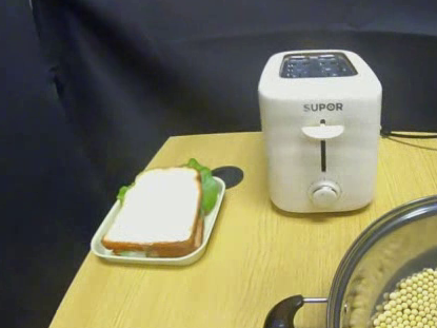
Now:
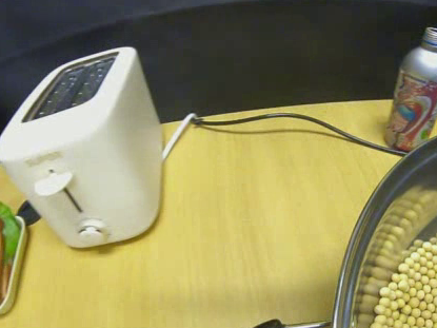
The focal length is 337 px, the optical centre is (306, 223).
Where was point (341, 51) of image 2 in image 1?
out of view
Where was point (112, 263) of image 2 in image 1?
[325, 231]
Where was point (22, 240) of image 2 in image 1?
[220, 198]
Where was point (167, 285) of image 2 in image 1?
hidden
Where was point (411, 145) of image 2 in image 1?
out of view
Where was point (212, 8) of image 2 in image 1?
[401, 38]
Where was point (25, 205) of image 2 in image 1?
[213, 172]
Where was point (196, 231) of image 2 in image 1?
hidden
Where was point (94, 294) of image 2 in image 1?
[307, 255]
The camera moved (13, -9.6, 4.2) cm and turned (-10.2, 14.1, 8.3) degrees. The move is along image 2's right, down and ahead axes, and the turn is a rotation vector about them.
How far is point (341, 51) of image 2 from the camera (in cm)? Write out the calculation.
Match in image 1: out of view, so can't triangulate
Depth by eye ≈ 50.7 cm
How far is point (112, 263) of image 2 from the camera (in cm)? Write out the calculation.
Match in image 1: (325, 231)
Lens distortion: too large to triangulate
Depth by eye ≈ 30.1 cm
